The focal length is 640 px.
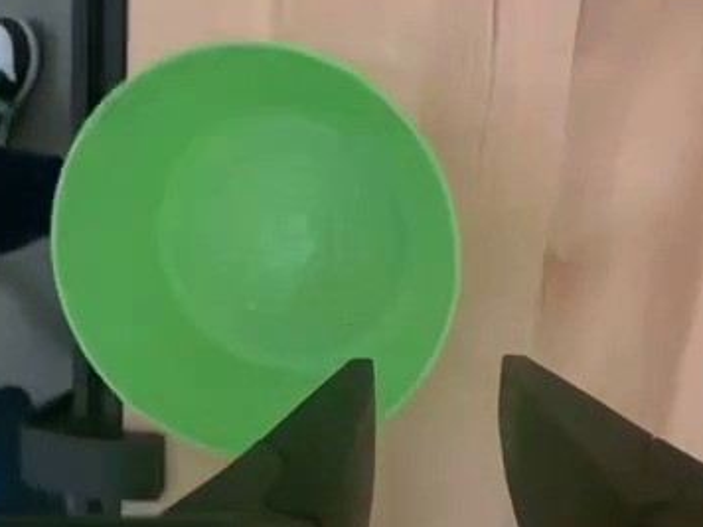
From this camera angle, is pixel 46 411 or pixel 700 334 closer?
pixel 700 334

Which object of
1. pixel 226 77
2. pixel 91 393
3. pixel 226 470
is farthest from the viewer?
pixel 91 393

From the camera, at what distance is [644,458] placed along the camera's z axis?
68 millimetres

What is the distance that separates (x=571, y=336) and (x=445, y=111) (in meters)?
0.09

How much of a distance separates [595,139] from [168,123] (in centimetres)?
13.6

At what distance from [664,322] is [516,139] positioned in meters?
0.08

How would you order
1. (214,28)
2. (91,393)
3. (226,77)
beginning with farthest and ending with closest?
(91,393) > (214,28) > (226,77)

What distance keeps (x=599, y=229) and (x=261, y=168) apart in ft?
0.38

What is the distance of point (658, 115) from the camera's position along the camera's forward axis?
0.647 ft

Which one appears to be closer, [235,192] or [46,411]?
[235,192]

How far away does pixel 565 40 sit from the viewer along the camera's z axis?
0.652ft

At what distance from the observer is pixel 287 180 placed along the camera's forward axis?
221 mm

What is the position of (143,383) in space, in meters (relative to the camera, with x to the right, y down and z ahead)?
(-0.064, 0.037, 0.199)

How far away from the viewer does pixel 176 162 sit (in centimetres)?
22.6

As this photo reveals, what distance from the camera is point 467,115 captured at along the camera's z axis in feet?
0.68

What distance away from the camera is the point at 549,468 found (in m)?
0.08

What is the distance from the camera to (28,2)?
105.7cm

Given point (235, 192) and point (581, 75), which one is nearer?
point (581, 75)

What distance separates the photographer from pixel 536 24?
20.0cm

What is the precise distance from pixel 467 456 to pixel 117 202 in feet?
0.48

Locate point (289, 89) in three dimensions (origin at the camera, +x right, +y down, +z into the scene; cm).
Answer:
(-1.9, -5.4, 20.2)

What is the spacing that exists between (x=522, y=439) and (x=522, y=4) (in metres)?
0.15

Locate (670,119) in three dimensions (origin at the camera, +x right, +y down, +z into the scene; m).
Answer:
(0.100, -0.045, 0.197)
